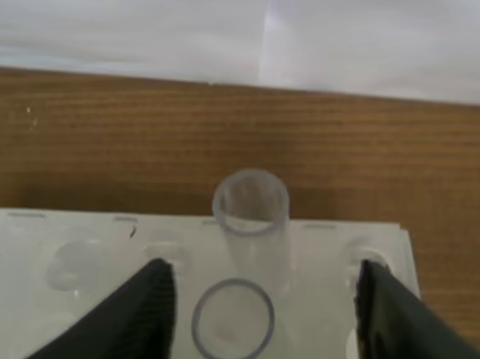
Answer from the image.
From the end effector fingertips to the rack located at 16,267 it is 8 centimetres.
